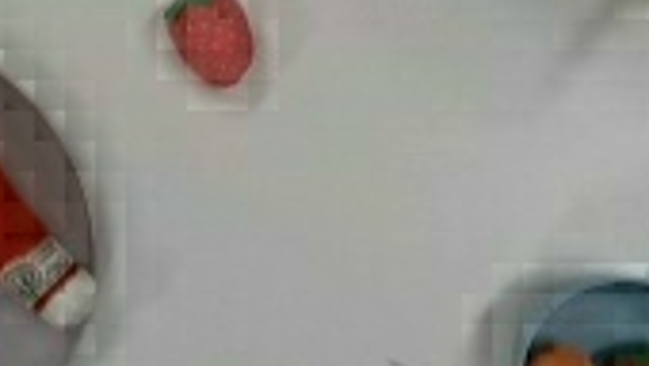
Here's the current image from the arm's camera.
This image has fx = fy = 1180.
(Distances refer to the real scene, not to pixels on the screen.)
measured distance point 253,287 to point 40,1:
0.201 m
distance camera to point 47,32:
0.662 m
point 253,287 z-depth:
0.663 m
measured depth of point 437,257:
0.668 m
